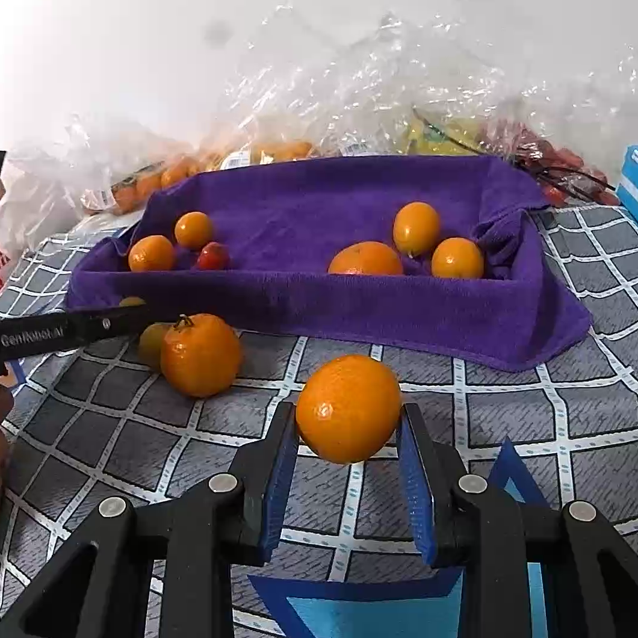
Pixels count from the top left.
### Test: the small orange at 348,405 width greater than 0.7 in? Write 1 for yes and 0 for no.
1

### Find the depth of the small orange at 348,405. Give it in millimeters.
107 mm

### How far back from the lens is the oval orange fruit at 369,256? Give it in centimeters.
20.0 cm

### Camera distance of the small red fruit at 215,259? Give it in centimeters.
25.4 cm

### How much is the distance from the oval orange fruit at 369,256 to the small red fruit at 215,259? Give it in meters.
0.120 m

